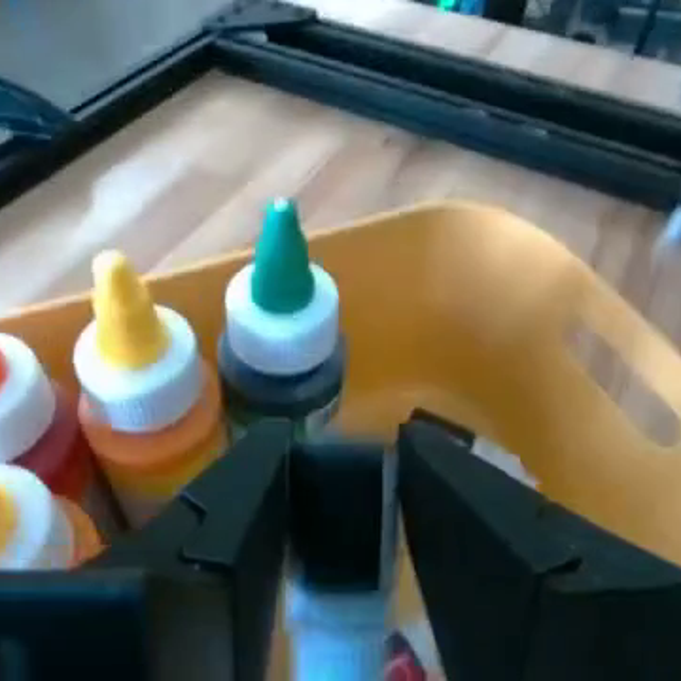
### The orange-yellow tray located at (596, 379): still ahead of the fingertips after they advance 30 millimetres in the direction they face? Format: JSON
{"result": true}

### Which way should the end effector shift to line up with the orange-yellow tray located at (596, 379), left or right? Format: JSON
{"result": "right"}

